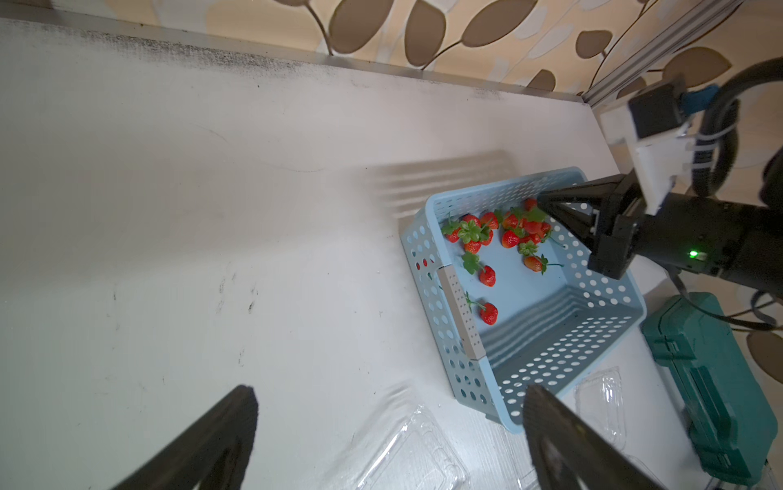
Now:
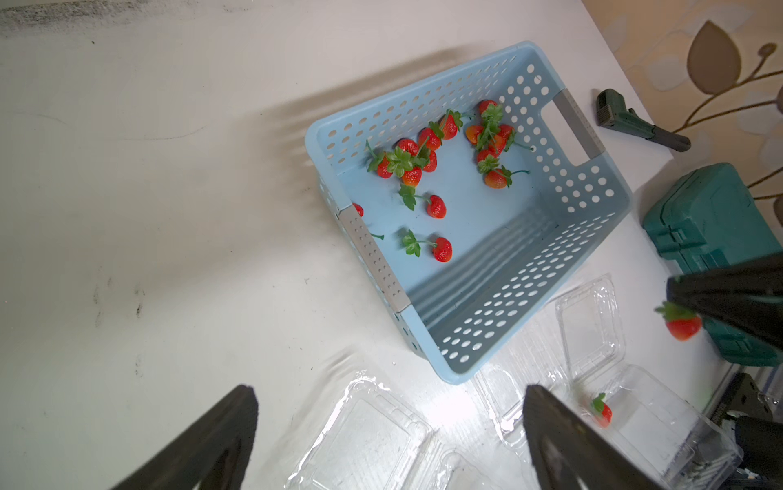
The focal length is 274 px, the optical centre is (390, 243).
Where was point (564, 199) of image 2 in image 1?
[586, 294]
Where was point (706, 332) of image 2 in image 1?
[691, 441]
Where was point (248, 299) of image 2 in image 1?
[335, 318]
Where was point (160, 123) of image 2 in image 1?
[294, 158]
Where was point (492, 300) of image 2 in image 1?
[526, 368]
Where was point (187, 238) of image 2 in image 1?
[297, 255]
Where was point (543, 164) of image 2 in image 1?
[571, 261]
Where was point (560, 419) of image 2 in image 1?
on the gripper
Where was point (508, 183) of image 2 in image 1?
[542, 269]
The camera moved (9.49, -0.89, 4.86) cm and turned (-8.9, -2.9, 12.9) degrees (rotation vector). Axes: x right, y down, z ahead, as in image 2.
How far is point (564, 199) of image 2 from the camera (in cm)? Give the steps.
Match in image 1: (586, 294)
Lens distortion: small
Without the rotation = (586, 294) rotated by (8.9, 2.9, -12.9) degrees = (609, 204)
Shift in x = 609 - 564 = 45 px
Pixels from centre = 609 - 390 = 219 px
Depth = (focal length * move right - pixels from centre * move ahead) / shift = (274 * 9.49 - 219 * 4.86) / 45 = (2600.26 - 1064.34) / 45 = 1535.92 / 45 = 34.1 cm
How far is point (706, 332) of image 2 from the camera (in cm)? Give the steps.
Match in image 1: (691, 441)
Lens distortion: small, but non-square pixels can throw off triangulation
Estimated depth: about 41.2 cm
